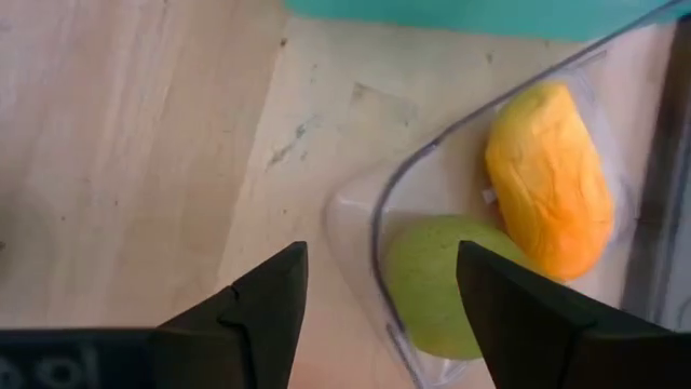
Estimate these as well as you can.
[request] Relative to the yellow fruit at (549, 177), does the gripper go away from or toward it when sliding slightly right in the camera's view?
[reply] Toward.
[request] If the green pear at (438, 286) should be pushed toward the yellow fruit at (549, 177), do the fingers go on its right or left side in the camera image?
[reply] Left.
